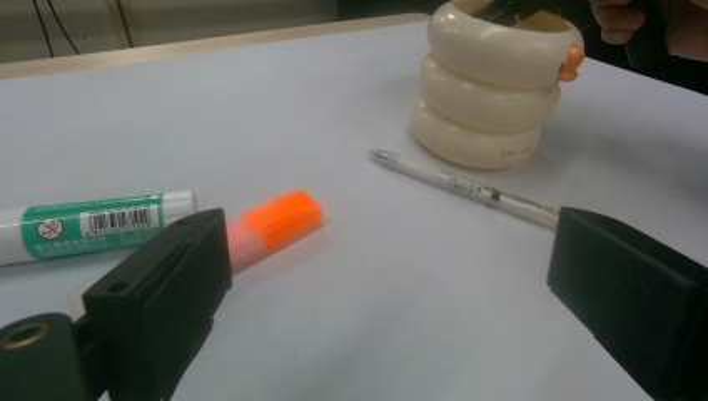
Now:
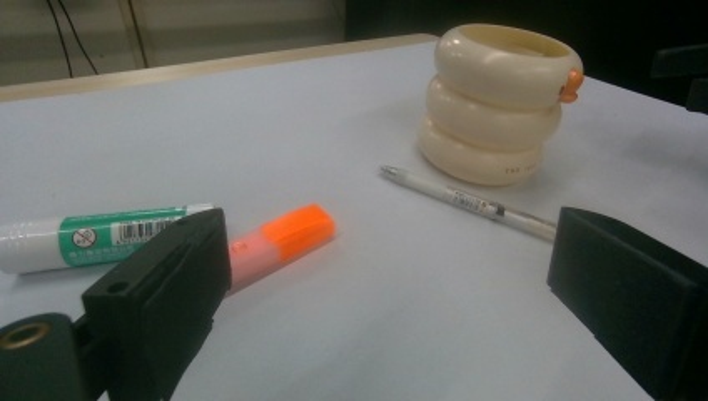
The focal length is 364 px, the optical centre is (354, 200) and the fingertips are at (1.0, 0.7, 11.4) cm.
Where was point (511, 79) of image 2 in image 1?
[508, 56]
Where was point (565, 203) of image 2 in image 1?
[563, 190]
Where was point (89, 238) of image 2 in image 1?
[55, 230]
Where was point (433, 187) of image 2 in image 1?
[426, 172]
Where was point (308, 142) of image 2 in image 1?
[295, 125]
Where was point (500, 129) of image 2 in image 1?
[496, 110]
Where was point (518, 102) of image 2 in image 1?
[515, 81]
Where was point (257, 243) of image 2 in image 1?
[240, 231]
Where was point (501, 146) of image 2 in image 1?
[497, 127]
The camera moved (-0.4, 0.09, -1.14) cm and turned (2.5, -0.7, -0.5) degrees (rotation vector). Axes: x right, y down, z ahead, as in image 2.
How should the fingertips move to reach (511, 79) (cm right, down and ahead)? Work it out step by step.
In image 1: (508, 56)
Lens distortion: small
Corrected for the turn = (508, 56) rotated by (-2.5, 0.7, 0.5) degrees = (512, 75)
Parallax in y = 75 − 79 = -4 px, too small to triangulate
Depth ≈ 22.6 cm
Right of the camera ≈ 9.9 cm
Down from the camera ≈ -7.6 cm
Offset = (right, down, depth) − fingertips = (9.9, -7.6, 22.6) − (1.0, 0.7, 11.4) = (8.9, -8.3, 11.2) cm
Would the fingertips close on that exact spot? no
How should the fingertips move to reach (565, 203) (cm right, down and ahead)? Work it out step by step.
In image 1: (563, 190)
Lens distortion: small
Corrected for the turn = (563, 190) rotated by (-2.5, 0.7, 0.5) degrees = (569, 208)
Parallax in y = 208 − 203 = 5 px, too small to triangulate
Depth ≈ 27.9 cm
Right of the camera = (x − centre x) × depth ÷ focal length = (565 − 354) × 27.9 ÷ 364 = 16.2 cm
Down from the camera = (y − centre y) × depth ÷ focal length = (203 − 200) × 27.9 ÷ 364 = 0.2 cm
Offset = (right, down, depth) − fingertips = (16.2, 0.2, 27.9) − (1.0, 0.7, 11.4) = (15.2, -0.5, 16.5) cm
Would the fingertips close on that exact spot? no
